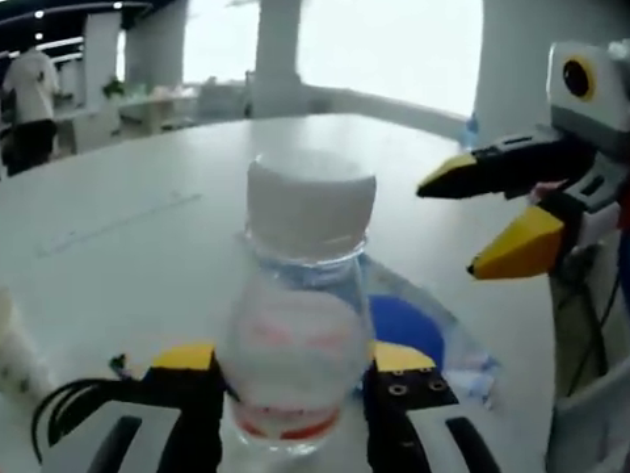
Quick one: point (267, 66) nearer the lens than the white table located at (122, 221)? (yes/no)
no

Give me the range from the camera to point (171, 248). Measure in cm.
30.6 cm

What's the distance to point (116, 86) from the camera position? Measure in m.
2.349 m

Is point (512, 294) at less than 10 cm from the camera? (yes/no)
no

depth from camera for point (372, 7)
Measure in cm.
180.3 cm

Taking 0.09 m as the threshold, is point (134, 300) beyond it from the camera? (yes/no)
yes

